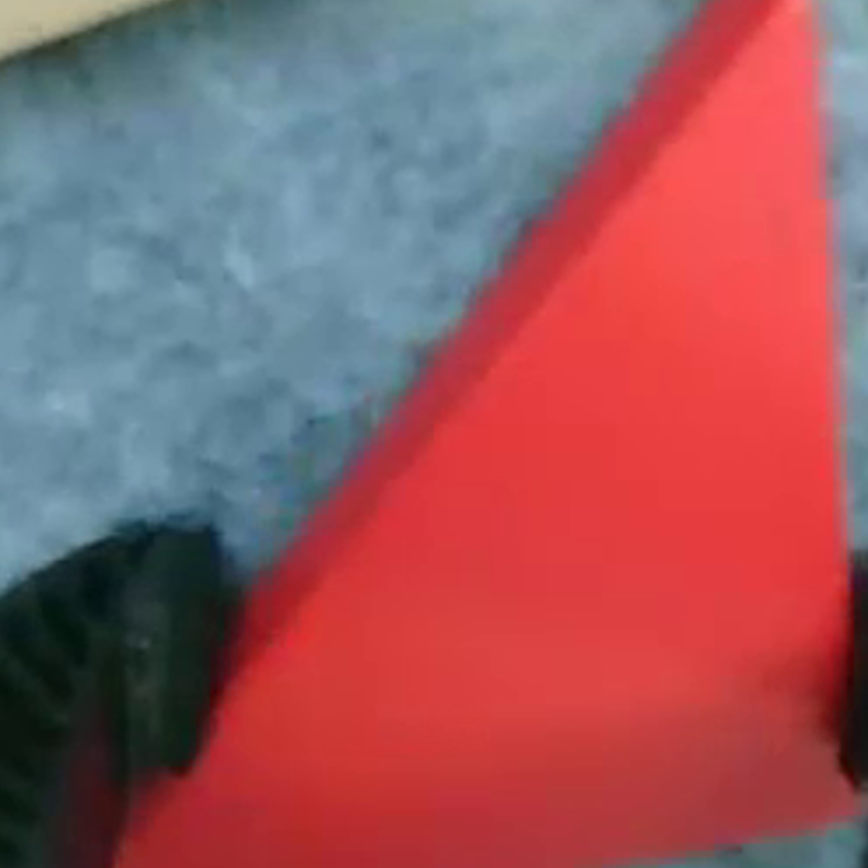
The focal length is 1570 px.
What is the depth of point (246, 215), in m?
0.101
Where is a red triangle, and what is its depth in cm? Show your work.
Pixel: (540, 656)
Edges: (393, 421), (834, 761)
Apparent size = sqrt((834 - 393)^2 + (761 - 421)^2) = 557 px
Physical size ≈ 4.0 cm
Distance from the camera = focal length * physical size / apparent size = 1570 * 4.0 / 557 = 11.3 cm
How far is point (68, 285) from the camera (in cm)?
10.3
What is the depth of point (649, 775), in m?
0.110
